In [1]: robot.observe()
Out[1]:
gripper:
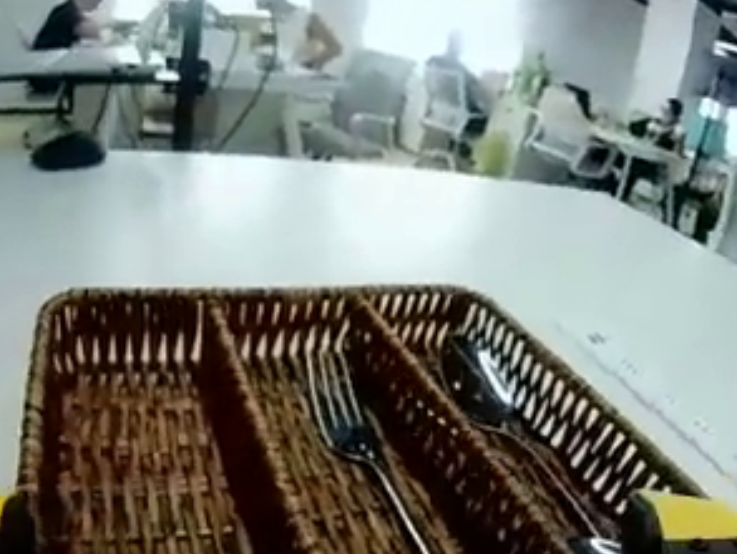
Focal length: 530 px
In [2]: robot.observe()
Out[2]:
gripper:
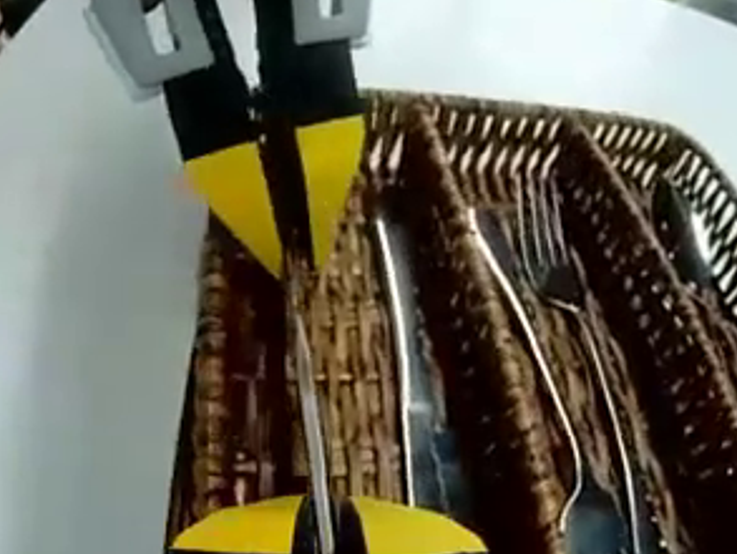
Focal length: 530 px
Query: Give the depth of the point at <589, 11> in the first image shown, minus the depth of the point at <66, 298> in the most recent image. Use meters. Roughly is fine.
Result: 4.7 m
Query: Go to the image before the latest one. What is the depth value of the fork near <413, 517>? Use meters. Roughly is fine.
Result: Around 0.2 m
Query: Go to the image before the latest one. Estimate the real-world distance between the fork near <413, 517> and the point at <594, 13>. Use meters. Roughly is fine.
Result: Around 6.1 m
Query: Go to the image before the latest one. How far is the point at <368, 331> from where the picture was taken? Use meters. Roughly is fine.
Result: Around 0.3 m
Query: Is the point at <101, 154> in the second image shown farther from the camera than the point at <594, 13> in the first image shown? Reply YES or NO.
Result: NO
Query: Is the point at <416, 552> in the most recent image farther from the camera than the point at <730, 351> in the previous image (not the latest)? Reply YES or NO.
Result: NO
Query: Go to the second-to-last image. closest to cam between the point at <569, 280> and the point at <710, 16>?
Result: The point at <569, 280>
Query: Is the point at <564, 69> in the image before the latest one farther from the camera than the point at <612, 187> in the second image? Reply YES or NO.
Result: YES
